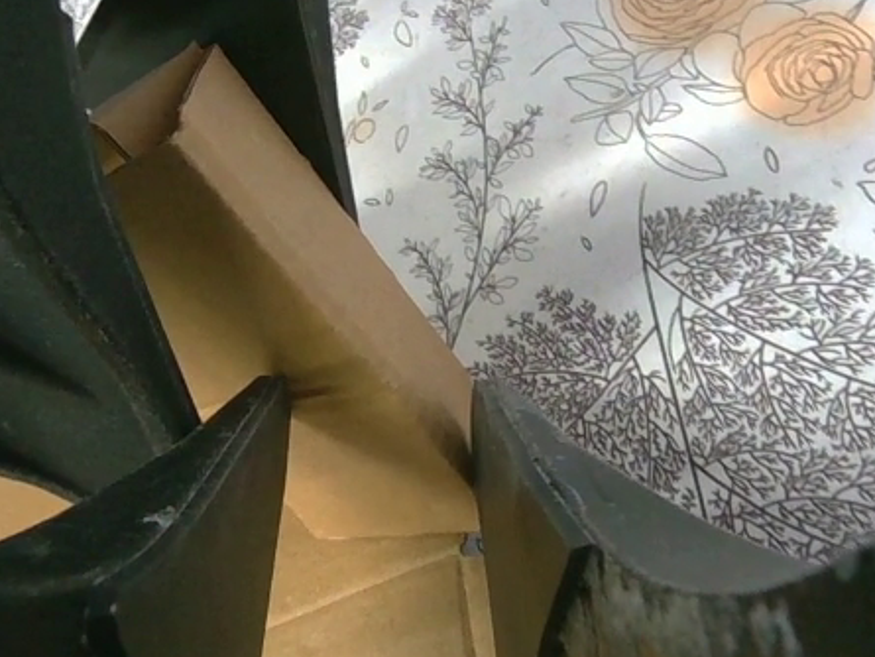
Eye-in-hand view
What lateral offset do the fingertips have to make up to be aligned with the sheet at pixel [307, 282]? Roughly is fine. 1 centimetre to the left.
